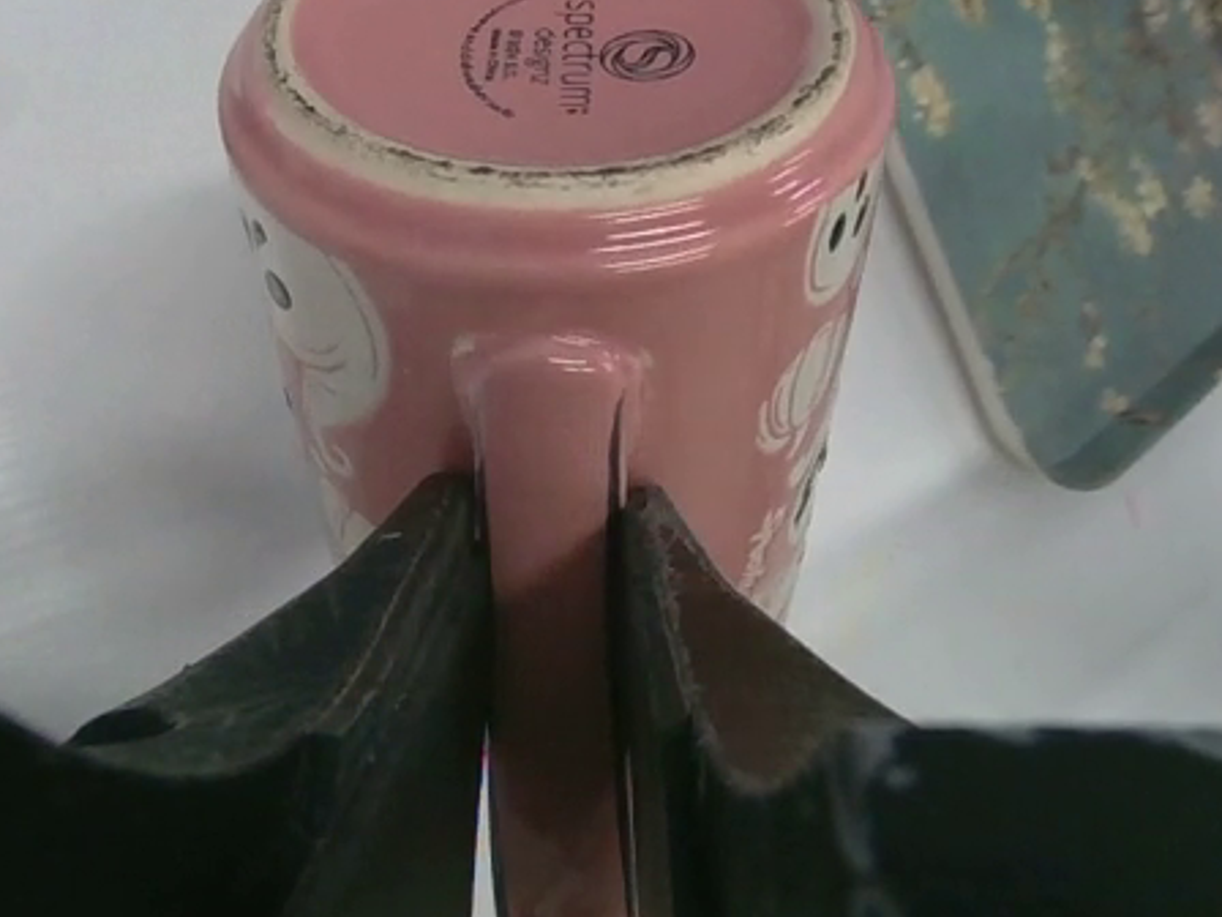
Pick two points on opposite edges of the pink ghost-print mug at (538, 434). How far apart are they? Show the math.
Actual size ~ 6.9 cm
Opposite edges: (323, 490), (840, 356)
Size in the image = sqrt((840 - 323)**2 + (490 - 356)**2) = 534 px
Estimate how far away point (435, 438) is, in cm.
13.6
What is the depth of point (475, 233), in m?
0.120
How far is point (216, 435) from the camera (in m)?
0.281
